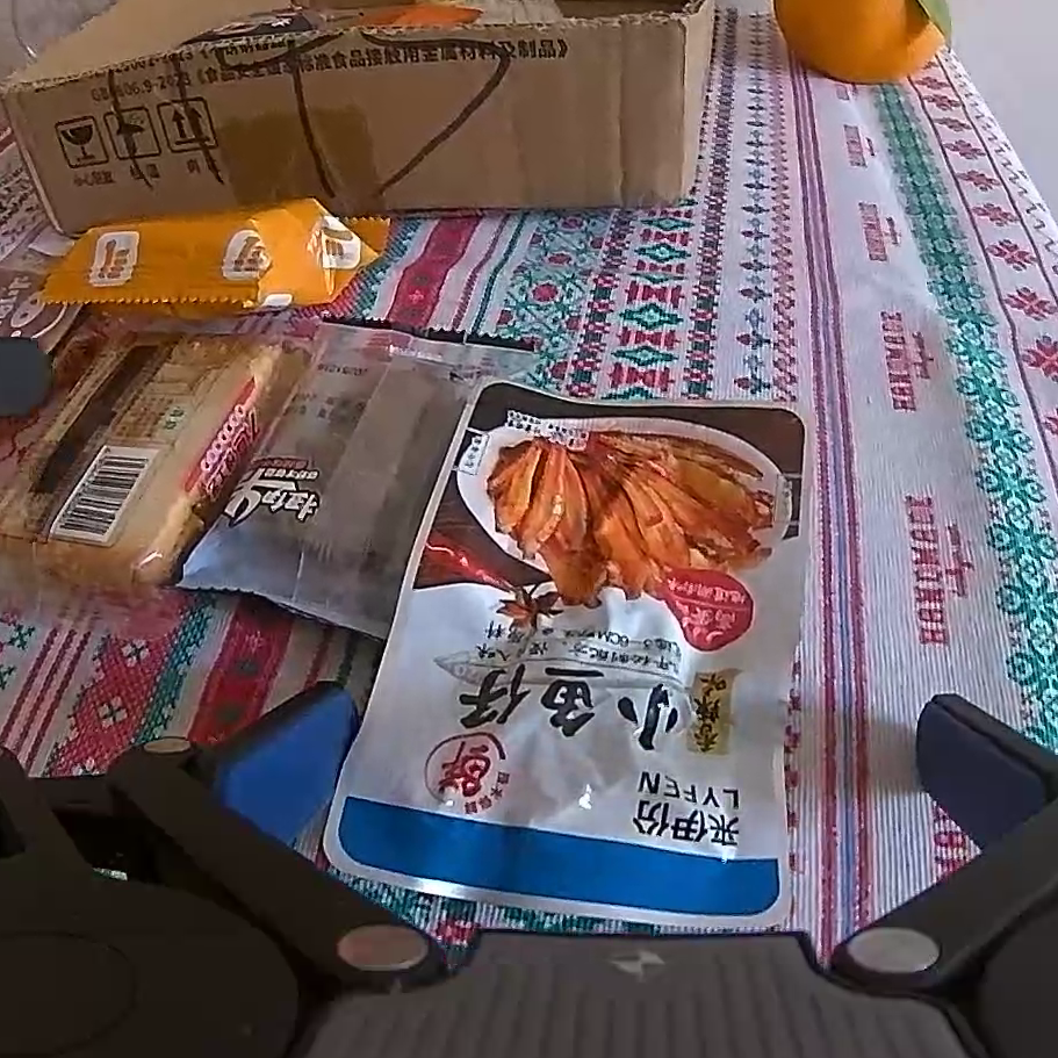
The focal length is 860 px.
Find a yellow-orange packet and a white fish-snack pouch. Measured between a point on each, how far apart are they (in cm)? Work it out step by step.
Yellow-orange packet: at (216, 258), depth ~ 17.5 cm
White fish-snack pouch: at (587, 630), depth ~ 15.3 cm
Gap in the image plane ~ 11.8 cm
Depth gap = 17.5 - 15.3 = 2.2 cm
Straight-line distance = sqrt(gap in the image plane**2 + depth gap**2) = sqrt(11.8**2 + 2.2**2) = 12.0 cm
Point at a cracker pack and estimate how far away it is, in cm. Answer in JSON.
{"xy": [124, 456], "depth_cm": 16.6}
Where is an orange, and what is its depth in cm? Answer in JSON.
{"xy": [861, 9], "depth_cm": 33.5}
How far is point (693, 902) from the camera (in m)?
0.127
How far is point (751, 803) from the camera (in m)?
0.141
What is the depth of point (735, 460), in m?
0.175
